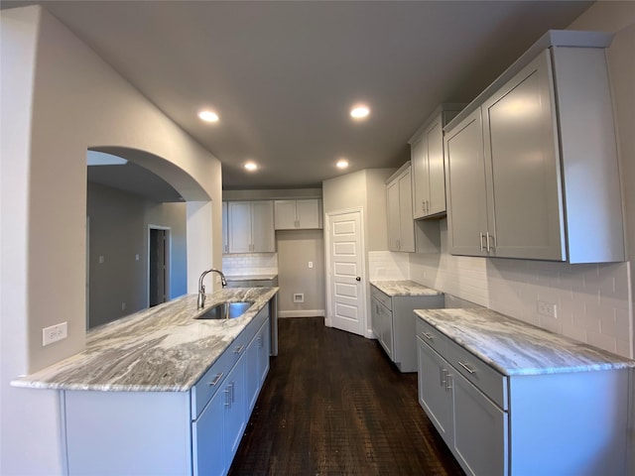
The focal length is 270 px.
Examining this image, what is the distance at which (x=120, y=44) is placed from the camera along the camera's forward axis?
1565 mm

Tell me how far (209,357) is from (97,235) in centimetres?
479

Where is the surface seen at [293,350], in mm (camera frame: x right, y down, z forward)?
(-345, 1600, 3820)

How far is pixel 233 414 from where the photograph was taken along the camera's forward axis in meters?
1.74

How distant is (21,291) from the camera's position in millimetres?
1232

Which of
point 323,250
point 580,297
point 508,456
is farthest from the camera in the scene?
point 323,250

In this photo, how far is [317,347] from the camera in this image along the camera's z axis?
3912 millimetres

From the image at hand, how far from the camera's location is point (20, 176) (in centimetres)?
124

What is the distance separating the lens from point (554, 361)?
125 cm

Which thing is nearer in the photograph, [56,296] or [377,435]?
[56,296]

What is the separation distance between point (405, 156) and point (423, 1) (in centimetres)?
249

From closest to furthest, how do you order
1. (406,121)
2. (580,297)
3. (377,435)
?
1. (580,297)
2. (377,435)
3. (406,121)

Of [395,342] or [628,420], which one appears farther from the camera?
[395,342]

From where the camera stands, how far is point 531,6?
1.37m

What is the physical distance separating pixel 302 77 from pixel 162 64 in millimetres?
910

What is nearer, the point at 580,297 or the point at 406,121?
the point at 580,297

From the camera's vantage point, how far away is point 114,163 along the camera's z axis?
143 inches

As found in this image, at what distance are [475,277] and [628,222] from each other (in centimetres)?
126

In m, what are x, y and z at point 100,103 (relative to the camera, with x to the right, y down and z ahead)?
(-1.34, -0.83, 1.66)

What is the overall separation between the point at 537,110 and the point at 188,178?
2913 mm

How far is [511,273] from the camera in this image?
202cm

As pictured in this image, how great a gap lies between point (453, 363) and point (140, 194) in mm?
6419

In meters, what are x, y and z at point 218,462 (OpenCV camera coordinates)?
(-0.54, 1.23, 1.47)
